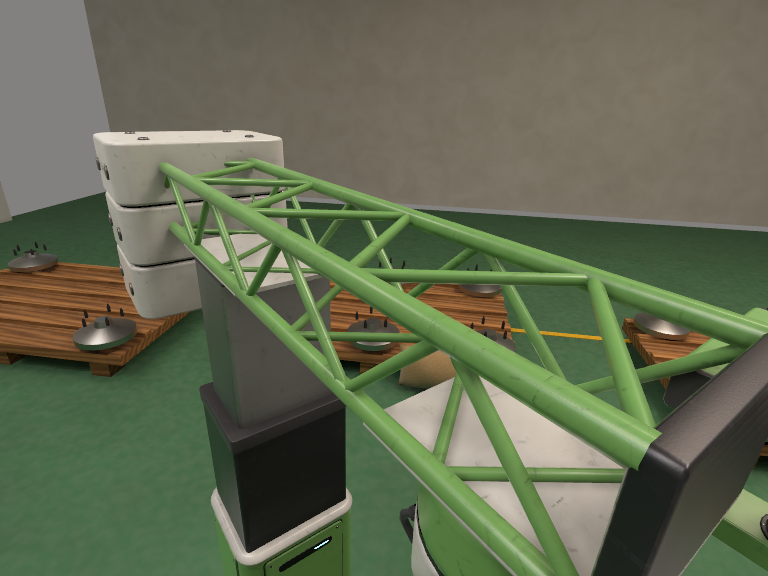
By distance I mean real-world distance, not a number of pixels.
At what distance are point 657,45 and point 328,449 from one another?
7086 mm

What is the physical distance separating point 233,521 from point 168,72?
7.735 metres

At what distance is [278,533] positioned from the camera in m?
0.661

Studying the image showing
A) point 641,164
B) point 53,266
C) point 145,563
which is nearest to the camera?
point 145,563

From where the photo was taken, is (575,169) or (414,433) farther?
(575,169)

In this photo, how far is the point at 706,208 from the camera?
6393 millimetres

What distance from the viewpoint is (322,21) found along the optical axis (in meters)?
6.180

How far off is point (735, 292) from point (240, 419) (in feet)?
16.039

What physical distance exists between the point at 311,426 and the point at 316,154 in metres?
6.758

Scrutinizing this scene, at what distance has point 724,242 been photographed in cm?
556.1

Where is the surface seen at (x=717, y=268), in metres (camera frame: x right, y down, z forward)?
(3.515, -0.206, 4.652)

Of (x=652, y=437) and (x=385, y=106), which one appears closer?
(x=652, y=437)

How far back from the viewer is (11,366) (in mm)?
2643

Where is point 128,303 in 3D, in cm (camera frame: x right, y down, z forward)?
(-177.2, 10.8, 306.2)

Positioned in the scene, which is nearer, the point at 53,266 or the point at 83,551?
the point at 83,551

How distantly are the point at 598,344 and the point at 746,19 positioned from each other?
534.6 centimetres

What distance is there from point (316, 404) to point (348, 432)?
1.688 metres

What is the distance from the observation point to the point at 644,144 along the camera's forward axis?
618.9cm

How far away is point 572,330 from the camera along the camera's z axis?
3283 mm

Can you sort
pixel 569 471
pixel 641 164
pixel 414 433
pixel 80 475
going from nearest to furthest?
pixel 569 471, pixel 414 433, pixel 80 475, pixel 641 164

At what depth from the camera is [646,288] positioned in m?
0.251

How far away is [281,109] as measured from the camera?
6.726m

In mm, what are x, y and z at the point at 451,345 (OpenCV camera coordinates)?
(30, 26, 197)
